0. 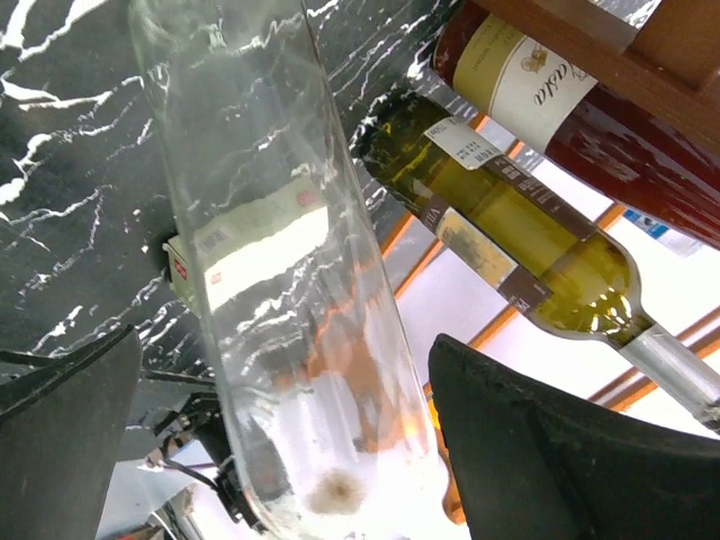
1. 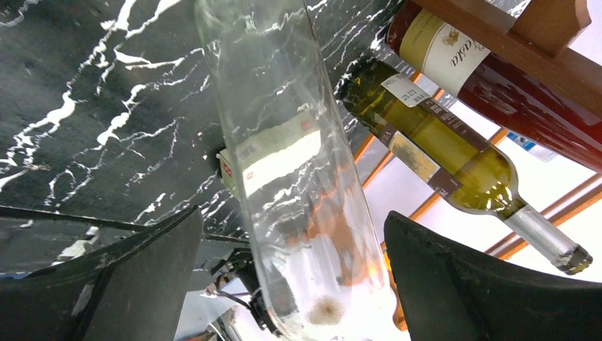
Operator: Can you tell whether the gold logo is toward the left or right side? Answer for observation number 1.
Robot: Right.
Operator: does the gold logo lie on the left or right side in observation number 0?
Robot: Right.
